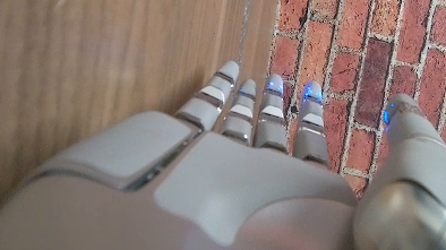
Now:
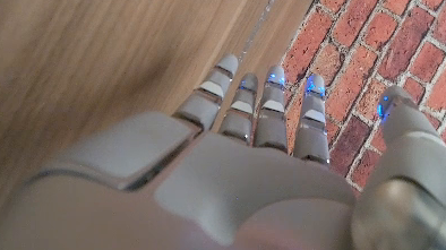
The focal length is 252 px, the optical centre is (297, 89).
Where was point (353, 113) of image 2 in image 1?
[369, 35]
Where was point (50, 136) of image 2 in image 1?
[93, 61]
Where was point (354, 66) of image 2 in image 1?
out of view
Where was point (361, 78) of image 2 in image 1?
out of view
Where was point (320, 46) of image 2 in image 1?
out of view
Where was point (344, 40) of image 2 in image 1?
out of view
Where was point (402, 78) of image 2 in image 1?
out of view
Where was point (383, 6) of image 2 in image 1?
out of view
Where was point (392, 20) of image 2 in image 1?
out of view
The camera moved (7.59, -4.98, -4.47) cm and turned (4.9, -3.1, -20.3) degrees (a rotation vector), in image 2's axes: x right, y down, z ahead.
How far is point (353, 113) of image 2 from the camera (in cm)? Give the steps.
Same point in image 1: (369, 35)
Lens distortion: small, but non-square pixels can throw off triangulation
Depth: about 60.2 cm
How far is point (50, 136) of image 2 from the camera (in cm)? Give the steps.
Same point in image 1: (93, 61)
Lens distortion: small
Without the rotation = (93, 61) rotated by (-4.9, 3.1, 20.3) degrees = (135, 20)
Shift in y = 20 - 136 = -116 px
Pixels from centre = 20 - 89 = -69 px
Depth = (focal length * move down - pixels from centre * move ahead) / shift = (252 * (-4.98) - (-69) * (-4.47)) / (-116) = (-1254.96 - 308.43) / (-116) = -1563.39 / (-116) = 13.5 cm
